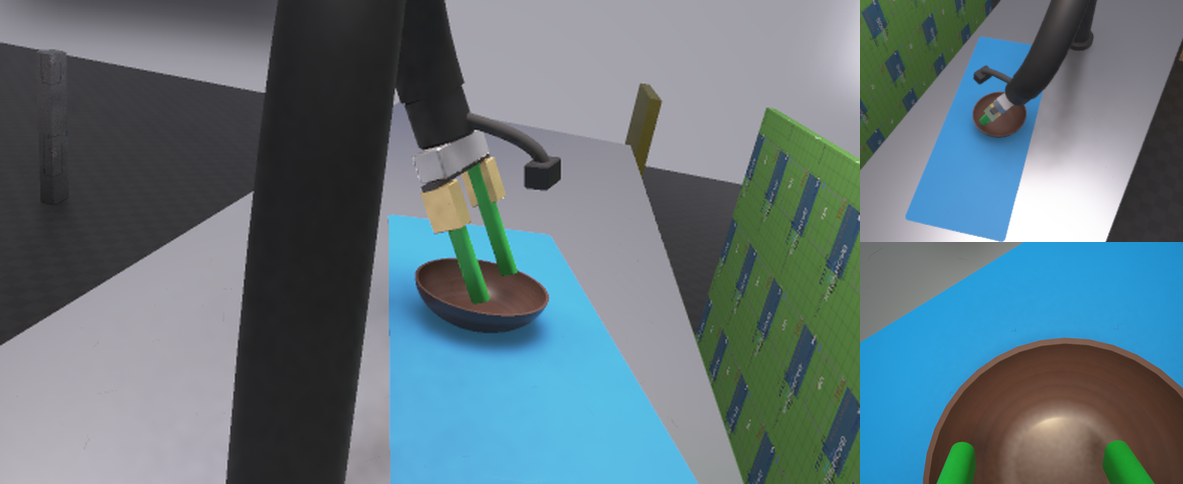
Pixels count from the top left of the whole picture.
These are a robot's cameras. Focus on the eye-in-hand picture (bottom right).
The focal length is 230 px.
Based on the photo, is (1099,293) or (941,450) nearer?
(941,450)

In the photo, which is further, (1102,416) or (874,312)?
(874,312)

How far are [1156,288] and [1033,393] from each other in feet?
0.35

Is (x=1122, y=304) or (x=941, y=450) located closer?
(x=941, y=450)

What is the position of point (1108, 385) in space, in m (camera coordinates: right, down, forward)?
(0.049, 0.012, 0.128)

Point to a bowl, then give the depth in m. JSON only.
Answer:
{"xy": [1062, 416], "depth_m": 0.138}

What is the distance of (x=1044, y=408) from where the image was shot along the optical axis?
140mm

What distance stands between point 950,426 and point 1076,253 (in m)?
0.14

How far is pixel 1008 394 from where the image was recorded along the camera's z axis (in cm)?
13.4

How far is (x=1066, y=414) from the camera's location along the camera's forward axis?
0.14 m

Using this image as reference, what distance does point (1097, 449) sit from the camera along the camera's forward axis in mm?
133

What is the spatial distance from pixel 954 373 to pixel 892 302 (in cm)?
7.3

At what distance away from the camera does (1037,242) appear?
16.4 cm

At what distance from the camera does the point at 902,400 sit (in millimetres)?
154

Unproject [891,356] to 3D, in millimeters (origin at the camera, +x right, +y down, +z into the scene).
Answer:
(-91, -4, 160)

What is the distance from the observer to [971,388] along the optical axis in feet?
0.38

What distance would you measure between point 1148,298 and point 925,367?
15.8 cm

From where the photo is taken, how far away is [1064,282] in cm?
15.7
